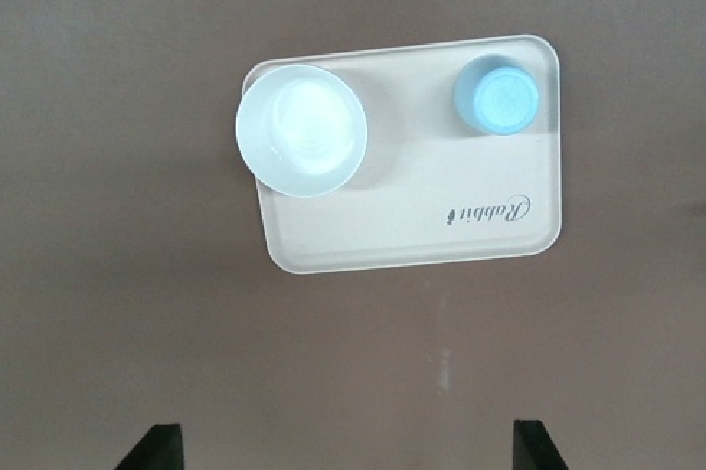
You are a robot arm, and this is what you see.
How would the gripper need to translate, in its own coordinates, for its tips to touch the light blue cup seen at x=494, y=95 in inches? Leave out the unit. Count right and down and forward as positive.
+3.9, -5.4, +12.0

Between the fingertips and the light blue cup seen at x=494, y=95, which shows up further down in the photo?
the fingertips

